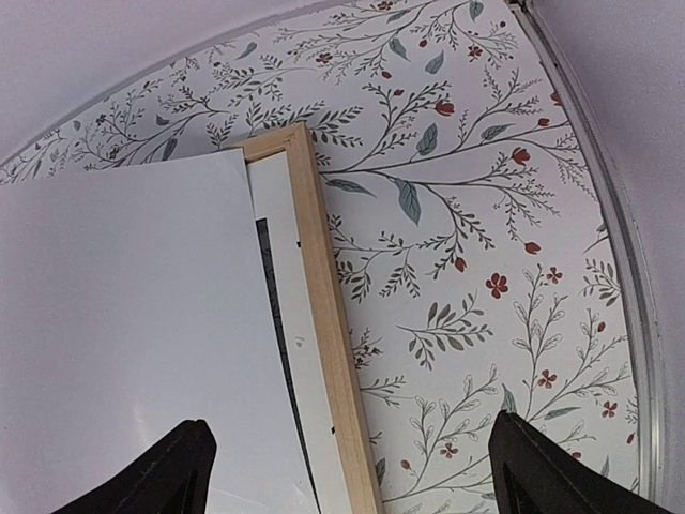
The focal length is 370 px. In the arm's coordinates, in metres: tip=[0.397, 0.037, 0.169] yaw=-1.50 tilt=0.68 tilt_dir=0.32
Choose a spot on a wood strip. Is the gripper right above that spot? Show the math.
Wood strip: pixel (291, 139)
Where the gripper would land: (394, 376)
Gap right in the image ≈ -0.069 m
Gap up in the image ≈ 0.179 m
Image right, in the arm's axes = (cos(yaw), sin(yaw)) = (cos(-1.50), sin(-1.50)) = (0.071, -0.997)
Image up, in the arm's axes = (-sin(yaw), cos(yaw)) = (0.997, 0.071)
Move = gap right × image right + gap up × image up = -0.069 × (0.071, -0.997) + 0.179 × (0.997, 0.071) = (0.174, 0.082) m
Goal = tip + move = (0.397, 0.037) + (0.174, 0.082) = (0.571, 0.119) m
Distance to move = √(0.174² + 0.082²) = 0.192 m
Lined up (within 0.02 m)? 0.192 ≥ 0.02, so no
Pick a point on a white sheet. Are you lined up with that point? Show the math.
White sheet: pixel (177, 311)
Where the gripper would land: (394, 376)
Gap right in the image ≈ -0.151 m
Gap up in the image ≈ 0.047 m
Image right, in the arm's axes = (cos(yaw), sin(yaw)) = (cos(-1.50), sin(-1.50)) = (0.071, -0.997)
Image up, in the arm's axes = (-sin(yaw), cos(yaw)) = (0.997, 0.071)
Move = gap right × image right + gap up × image up = -0.151 × (0.071, -0.997) + 0.047 × (0.997, 0.071) = (0.036, 0.154) m
Goal = tip + move = (0.397, 0.037) + (0.036, 0.154) = (0.433, 0.191) m
Distance to move = √(0.036² + 0.154²) = 0.158 m
Lined up (within 0.02 m)? 0.158 ≥ 0.02, so no
